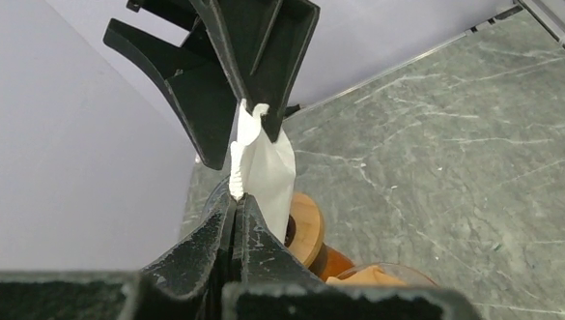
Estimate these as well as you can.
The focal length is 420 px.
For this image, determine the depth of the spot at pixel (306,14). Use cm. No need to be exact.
Roughly 23 cm
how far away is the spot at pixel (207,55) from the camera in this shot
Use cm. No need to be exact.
Roughly 29 cm
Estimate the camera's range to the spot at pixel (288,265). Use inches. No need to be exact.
Roughly 3 in
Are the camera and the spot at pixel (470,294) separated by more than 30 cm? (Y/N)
Y
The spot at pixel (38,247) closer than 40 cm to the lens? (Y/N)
N
